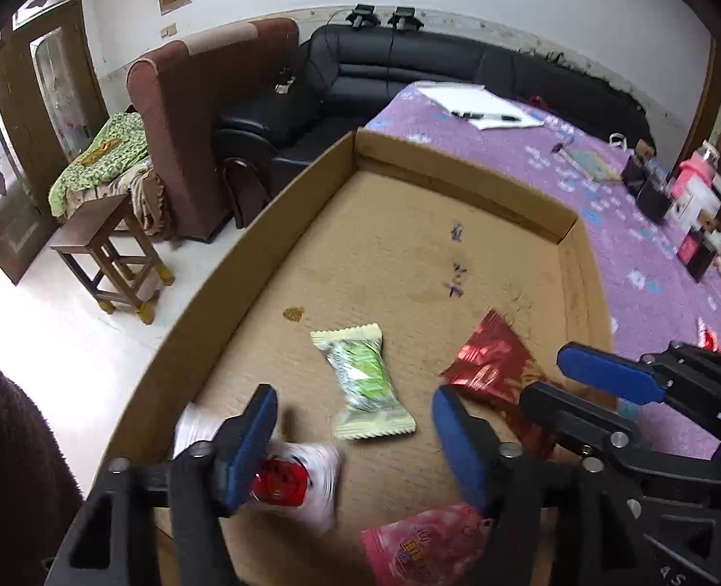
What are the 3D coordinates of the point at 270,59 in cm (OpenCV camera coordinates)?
(-41.6, -111.7, 105.8)

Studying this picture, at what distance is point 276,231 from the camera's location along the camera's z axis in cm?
16.8

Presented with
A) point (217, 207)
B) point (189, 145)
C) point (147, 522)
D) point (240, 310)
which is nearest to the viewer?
point (147, 522)

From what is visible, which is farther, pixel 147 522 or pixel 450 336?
pixel 450 336

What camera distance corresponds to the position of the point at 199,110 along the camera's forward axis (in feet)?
2.83

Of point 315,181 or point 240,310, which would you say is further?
point 315,181

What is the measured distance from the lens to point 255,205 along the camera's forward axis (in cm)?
122.1

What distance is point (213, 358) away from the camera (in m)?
0.14

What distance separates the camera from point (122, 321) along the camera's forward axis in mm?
1022

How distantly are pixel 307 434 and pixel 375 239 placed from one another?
12.8cm

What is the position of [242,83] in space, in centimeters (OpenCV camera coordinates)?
(-49.7, -91.3, 99.1)

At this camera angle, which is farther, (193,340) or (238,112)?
(238,112)

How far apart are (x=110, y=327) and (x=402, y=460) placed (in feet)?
4.75

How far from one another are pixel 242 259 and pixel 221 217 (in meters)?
1.33

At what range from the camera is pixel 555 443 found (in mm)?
108

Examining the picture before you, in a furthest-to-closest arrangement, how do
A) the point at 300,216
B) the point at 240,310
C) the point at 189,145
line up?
the point at 189,145, the point at 300,216, the point at 240,310

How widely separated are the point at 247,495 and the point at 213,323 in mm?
88

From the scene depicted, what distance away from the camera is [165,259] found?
4.028 ft

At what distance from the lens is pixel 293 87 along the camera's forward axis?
3.728ft

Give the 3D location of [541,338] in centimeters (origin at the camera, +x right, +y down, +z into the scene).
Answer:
(11.3, 2.7, 16.3)

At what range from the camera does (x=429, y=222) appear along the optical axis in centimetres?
21.2

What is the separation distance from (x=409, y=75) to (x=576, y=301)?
133.1 cm

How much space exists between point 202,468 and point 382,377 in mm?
80
